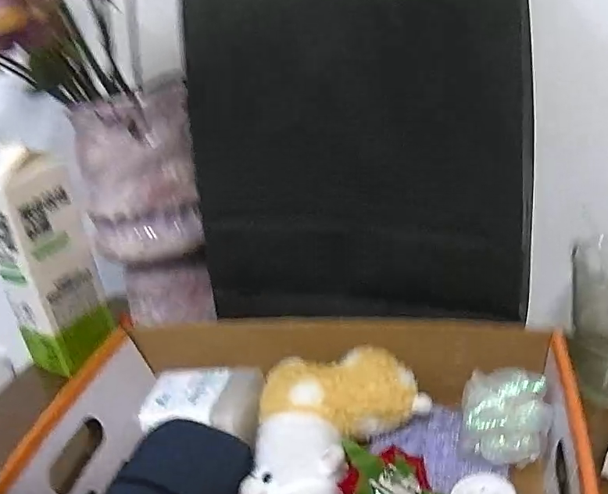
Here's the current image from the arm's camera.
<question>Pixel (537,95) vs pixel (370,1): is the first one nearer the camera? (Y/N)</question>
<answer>N.</answer>
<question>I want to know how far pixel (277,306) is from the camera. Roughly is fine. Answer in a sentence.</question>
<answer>It's roughly 0.47 m from the lens.</answer>
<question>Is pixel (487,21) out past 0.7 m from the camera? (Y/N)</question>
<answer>N.</answer>
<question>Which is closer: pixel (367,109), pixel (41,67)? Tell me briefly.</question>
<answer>Looks like pixel (367,109).</answer>
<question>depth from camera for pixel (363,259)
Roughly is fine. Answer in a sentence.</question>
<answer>Its depth is about 0.43 m.</answer>
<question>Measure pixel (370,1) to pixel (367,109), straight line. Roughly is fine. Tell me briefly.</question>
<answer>About 0.07 m.</answer>
